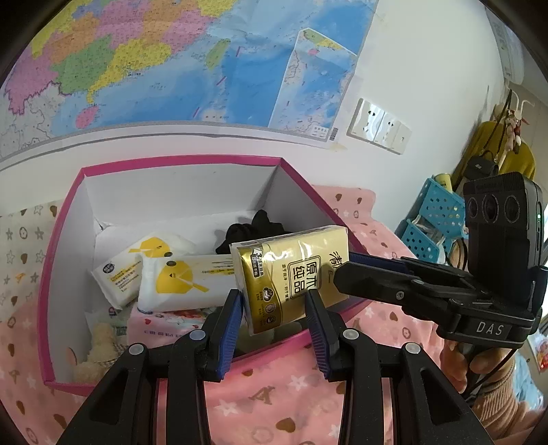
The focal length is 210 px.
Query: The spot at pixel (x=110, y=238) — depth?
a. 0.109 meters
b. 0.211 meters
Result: b
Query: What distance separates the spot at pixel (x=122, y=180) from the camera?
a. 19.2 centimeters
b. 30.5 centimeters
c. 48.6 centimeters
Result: a
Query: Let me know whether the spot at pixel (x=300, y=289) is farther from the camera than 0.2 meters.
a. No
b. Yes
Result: a
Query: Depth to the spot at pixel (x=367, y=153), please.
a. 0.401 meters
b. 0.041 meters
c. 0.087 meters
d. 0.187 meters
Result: a
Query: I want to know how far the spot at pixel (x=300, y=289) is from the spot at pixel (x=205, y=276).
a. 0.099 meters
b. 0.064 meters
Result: a
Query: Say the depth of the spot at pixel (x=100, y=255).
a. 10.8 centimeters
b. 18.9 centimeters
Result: b
